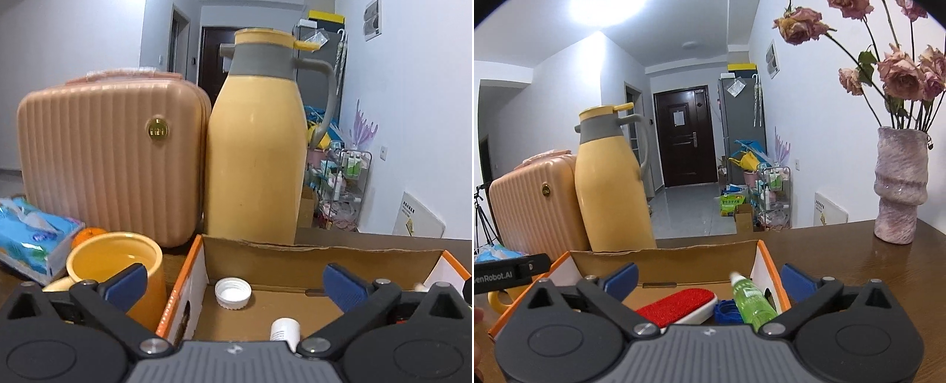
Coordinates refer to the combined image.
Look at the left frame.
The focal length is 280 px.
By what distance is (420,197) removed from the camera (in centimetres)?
114.0

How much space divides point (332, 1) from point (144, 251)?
3.781 meters

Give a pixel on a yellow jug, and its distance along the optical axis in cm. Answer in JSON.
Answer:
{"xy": [255, 158], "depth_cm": 33.1}

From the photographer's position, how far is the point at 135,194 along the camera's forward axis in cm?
35.0

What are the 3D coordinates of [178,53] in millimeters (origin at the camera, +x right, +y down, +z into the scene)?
(-831, -1996, 3576)

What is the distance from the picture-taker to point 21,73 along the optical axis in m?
2.351

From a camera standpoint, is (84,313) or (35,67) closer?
(84,313)

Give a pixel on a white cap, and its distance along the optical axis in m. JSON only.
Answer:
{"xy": [233, 292], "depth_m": 0.295}

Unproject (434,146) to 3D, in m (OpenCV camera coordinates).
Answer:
(0.929, -0.218, 1.044)

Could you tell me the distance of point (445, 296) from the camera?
0.074m

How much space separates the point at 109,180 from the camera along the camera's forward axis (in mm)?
345

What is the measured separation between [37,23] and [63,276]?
3491 mm

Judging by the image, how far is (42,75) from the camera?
2.354m

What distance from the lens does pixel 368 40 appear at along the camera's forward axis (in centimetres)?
184.1

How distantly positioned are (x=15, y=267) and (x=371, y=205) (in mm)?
1922

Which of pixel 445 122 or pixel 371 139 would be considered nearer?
pixel 445 122

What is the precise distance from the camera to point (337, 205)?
6.502ft

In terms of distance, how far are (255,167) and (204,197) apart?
8.7cm

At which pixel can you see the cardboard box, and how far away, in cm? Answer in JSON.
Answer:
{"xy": [311, 257], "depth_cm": 30.4}
